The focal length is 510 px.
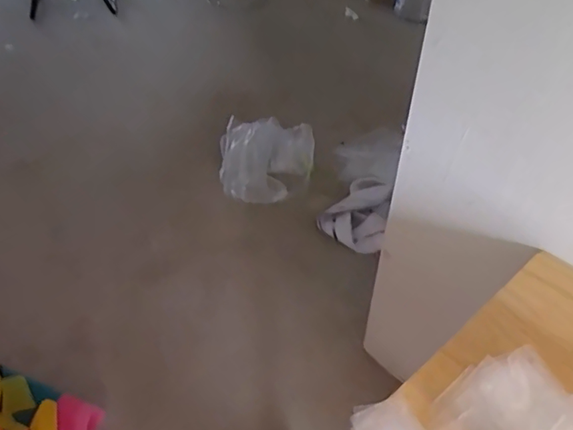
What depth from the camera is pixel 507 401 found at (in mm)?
538

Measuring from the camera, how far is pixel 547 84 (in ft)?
2.080

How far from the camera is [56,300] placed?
5.280 feet

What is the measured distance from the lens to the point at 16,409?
1072 millimetres

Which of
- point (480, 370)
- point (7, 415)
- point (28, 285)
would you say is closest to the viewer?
point (480, 370)

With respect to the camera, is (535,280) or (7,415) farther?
(7,415)

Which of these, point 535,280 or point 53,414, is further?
point 53,414

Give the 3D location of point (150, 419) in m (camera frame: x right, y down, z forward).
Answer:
(-0.295, 0.443, 1.129)

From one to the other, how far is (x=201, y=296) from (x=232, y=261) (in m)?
0.144

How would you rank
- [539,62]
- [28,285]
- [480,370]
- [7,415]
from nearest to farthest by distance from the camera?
[480,370], [539,62], [7,415], [28,285]

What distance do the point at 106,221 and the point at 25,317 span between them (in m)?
0.373

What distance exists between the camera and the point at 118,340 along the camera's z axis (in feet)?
5.373

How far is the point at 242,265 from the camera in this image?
1.601 metres

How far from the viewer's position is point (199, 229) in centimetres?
161.2

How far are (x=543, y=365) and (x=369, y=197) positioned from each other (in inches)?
41.49

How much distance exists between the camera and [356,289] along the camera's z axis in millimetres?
1473

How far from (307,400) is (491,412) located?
1011 mm

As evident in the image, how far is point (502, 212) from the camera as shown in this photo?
29.64 inches

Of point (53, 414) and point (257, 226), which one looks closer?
point (53, 414)

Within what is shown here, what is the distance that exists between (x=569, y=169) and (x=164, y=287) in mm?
1284

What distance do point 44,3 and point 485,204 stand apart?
2527mm

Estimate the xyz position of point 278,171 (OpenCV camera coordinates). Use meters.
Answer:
(-0.025, -0.137, 1.624)

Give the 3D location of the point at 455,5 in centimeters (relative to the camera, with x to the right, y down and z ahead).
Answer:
(22.6, -28.0, 67.6)
